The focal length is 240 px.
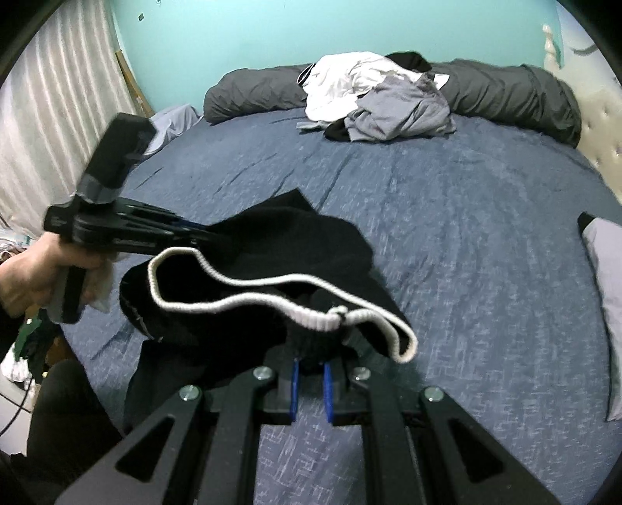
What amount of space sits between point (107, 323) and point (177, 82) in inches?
69.23

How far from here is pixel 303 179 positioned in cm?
48.2

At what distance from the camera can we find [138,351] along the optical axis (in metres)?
0.28

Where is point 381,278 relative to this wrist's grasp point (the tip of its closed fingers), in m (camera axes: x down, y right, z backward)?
(-0.021, 0.091, -0.173)

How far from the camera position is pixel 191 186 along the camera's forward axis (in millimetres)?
583

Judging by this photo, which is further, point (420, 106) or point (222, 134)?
point (222, 134)

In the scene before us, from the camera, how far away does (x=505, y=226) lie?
298 mm

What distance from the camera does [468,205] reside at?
34.6 cm

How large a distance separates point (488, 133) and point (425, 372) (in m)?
0.76

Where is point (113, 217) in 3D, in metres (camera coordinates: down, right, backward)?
(-0.036, -0.142, -0.126)

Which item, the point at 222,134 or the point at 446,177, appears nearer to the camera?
the point at 446,177

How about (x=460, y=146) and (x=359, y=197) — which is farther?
(x=460, y=146)

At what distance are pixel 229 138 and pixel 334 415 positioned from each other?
966 millimetres

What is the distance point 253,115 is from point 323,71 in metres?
0.40

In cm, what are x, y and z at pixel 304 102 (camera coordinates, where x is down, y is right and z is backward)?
(-68.3, -2.6, -82.4)

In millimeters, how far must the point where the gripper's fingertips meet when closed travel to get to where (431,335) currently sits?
174

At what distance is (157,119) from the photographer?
1171 mm

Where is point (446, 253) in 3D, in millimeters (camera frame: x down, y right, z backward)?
(-19, 190, -299)

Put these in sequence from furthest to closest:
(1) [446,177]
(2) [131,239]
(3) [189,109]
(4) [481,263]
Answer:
(3) [189,109], (1) [446,177], (4) [481,263], (2) [131,239]

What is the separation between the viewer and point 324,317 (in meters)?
0.08

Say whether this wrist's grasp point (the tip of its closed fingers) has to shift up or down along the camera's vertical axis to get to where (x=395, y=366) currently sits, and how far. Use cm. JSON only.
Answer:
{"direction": "down", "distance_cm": 6.6}

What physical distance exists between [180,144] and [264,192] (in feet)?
2.88

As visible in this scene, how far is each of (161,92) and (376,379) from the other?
2.19 metres

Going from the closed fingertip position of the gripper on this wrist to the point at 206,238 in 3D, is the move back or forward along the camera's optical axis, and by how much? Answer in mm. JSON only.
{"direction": "forward", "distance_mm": 68}

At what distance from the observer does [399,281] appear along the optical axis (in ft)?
0.96

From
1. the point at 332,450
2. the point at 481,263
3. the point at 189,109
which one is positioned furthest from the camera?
the point at 189,109

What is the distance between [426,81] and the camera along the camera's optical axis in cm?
57.1
